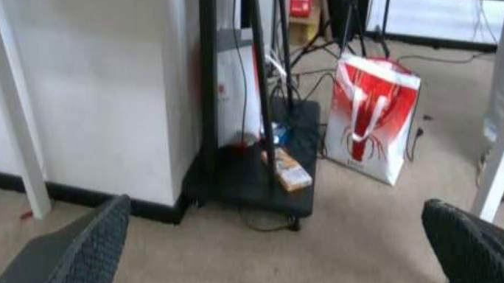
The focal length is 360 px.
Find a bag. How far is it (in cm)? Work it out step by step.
Pixel: (374, 100)
Opposite edges: (331, 109), (409, 127)
Size in the image = √((409 - 331)² + (127 - 109)²) = 80 px
True size ≈ 27.8 cm
Distance = focal length · true size / size in the image = 360 · 27.8 / 80 = 125.1 cm
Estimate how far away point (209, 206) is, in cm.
119.9
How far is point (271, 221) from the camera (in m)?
1.16
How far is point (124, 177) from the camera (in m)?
1.11
